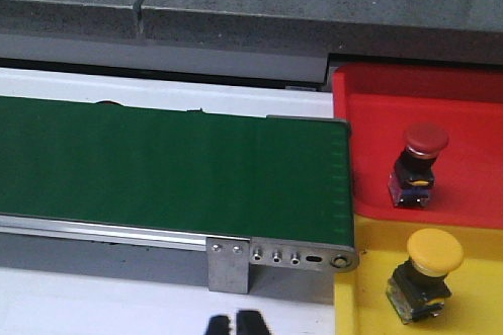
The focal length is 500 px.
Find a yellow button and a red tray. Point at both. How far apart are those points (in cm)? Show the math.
Yellow button: at (434, 250), depth ≈ 34.9 cm
Red tray: at (495, 172), depth ≈ 51.4 cm
Offset in the image plane ≈ 14.6 cm
Depth offset = 51.4 - 34.9 = 16.5 cm
Distance = √(offset in the image plane² + depth offset²) = √(14.6² + 16.5²) = 22.0 cm
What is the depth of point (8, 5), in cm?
58.0
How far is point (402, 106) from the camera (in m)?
0.59
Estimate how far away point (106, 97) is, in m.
0.61
